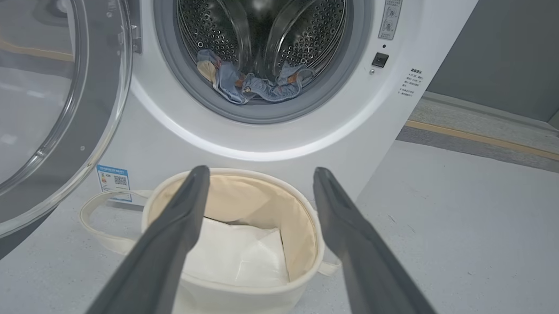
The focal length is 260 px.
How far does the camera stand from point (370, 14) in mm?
398

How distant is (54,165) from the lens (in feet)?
0.98

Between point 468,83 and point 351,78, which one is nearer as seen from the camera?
point 351,78

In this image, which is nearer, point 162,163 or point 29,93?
point 29,93

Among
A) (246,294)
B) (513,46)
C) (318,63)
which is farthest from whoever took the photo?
(513,46)

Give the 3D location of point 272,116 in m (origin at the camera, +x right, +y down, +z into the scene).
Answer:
(-0.015, -0.080, 0.512)

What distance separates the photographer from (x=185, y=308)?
41.4cm

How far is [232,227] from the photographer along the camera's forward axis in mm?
603

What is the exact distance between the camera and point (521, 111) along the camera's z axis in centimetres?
166.4

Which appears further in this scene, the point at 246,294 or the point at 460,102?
the point at 460,102

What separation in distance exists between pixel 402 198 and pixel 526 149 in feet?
3.04

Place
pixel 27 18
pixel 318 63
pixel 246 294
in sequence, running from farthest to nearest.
1. pixel 318 63
2. pixel 246 294
3. pixel 27 18

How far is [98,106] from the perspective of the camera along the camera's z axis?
1.016ft

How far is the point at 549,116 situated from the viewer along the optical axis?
1.69 metres

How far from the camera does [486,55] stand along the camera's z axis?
1422mm

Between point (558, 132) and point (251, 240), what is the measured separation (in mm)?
2121

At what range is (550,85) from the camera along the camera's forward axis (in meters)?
1.55

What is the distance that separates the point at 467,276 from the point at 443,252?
0.08m

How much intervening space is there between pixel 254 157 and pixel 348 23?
0.31 meters

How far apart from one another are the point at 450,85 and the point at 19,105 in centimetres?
184.2

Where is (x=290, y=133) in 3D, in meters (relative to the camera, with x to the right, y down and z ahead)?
(0.022, -0.047, 0.539)

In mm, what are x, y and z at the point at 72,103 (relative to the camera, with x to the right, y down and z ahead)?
(-261, -67, 314)

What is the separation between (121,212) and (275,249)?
40.0 centimetres
